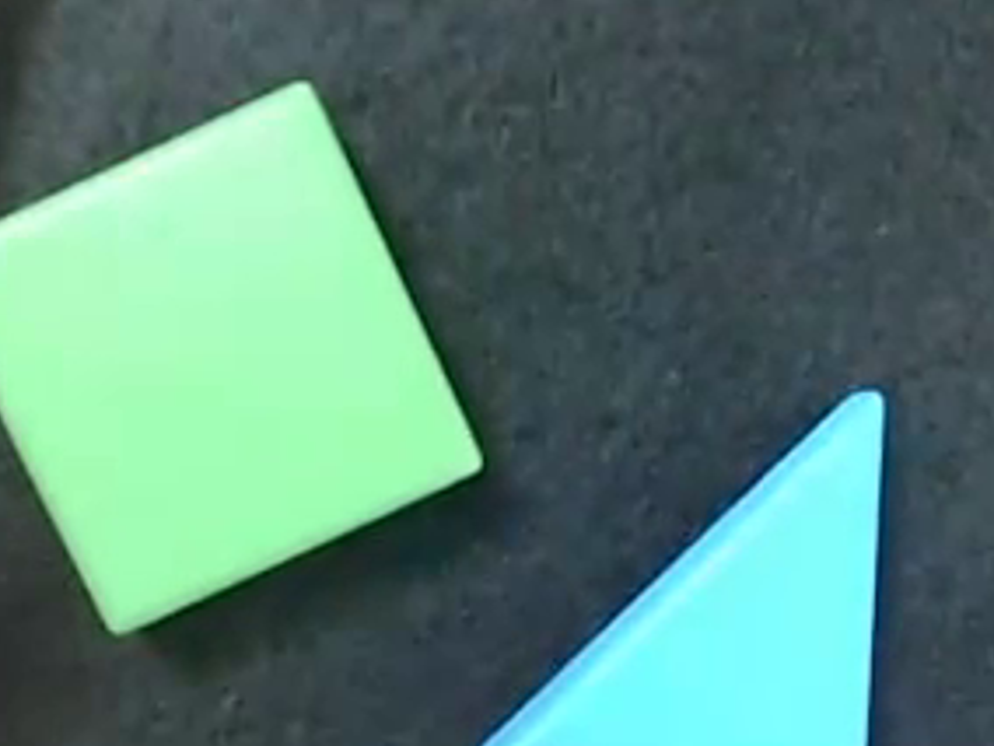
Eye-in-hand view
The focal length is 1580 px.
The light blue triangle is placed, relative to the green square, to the right in this shot.
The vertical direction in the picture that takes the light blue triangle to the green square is up.
